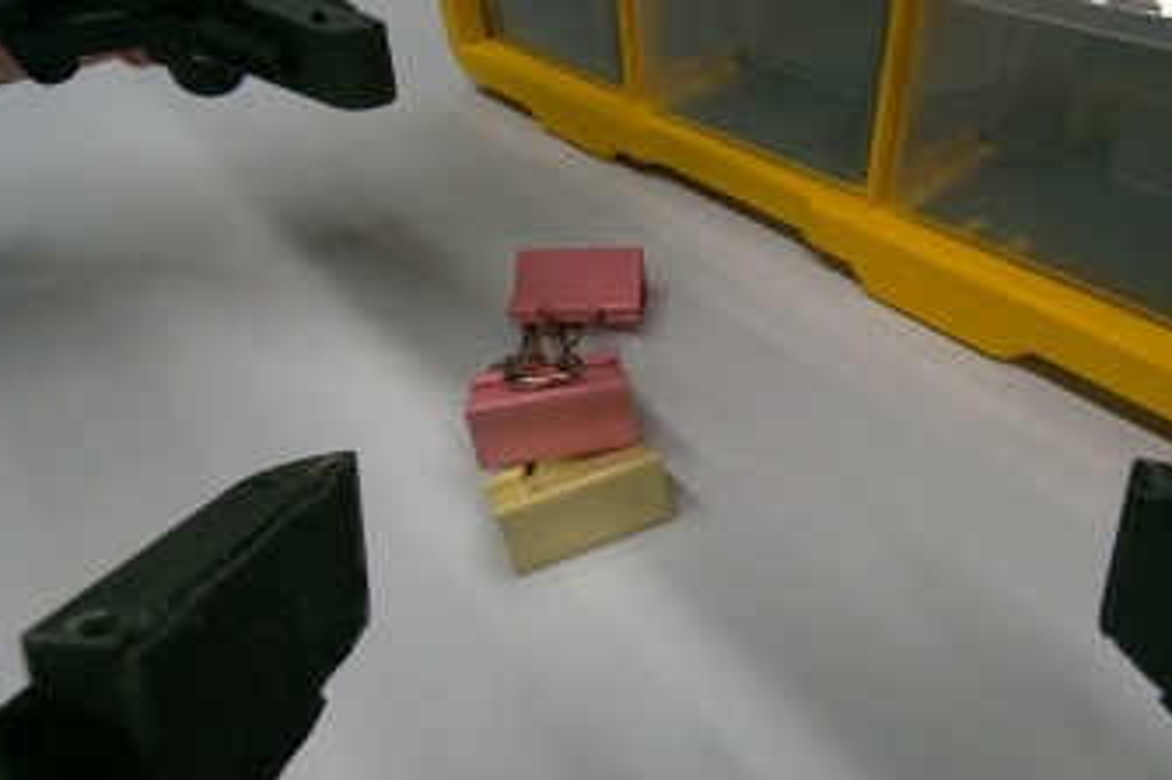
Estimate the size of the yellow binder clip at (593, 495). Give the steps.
Actual size ≈ 4.2 cm
Endpoints: (497, 527), (667, 471)
Size in the image = sqrt((667 - 497)^2 + (527 - 471)^2) = 179 px
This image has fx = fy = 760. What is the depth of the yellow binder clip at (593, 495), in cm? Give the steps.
Distance = focal length * actual size / size in the image = 760 * 4.2 / 179 = 17.8 cm
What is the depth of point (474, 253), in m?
0.289
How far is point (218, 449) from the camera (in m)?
0.224
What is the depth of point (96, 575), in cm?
19.3
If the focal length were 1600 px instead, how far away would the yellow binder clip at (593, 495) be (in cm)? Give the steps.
Distance = focal length * actual size / size in the image = 1600 * 4.2 / 179 = 37.5 cm
